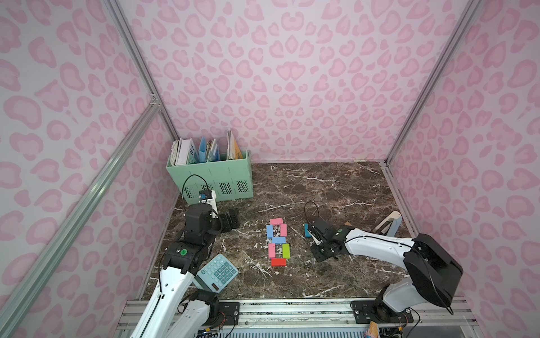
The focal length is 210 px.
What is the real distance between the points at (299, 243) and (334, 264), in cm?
16.2
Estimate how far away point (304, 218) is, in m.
1.000
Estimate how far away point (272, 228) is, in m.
0.956
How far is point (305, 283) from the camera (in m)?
0.819
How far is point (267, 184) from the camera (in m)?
1.139
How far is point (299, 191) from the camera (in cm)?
110.5
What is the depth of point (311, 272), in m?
0.843
